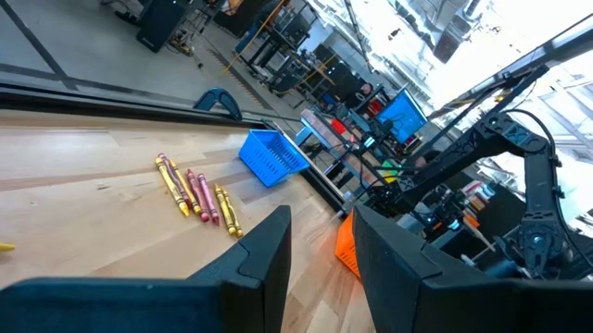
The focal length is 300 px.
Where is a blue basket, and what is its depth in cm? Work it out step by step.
Position in the image: (269, 154)
Edges: (249, 133), (289, 176)
Size in pixels = sqrt((289 - 249)^2 + (176 - 133)^2) = 59 px
Actual size: about 10.9 cm
Distance = focal length * actual size / size in pixels = 300 * 10.9 / 59 = 55.4 cm
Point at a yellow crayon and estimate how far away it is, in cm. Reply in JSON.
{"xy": [173, 190], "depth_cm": 36.0}
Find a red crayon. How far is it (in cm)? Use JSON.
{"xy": [200, 176], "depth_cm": 42.1}
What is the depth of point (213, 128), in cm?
59.0
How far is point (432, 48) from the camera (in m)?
4.005
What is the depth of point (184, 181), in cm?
39.8
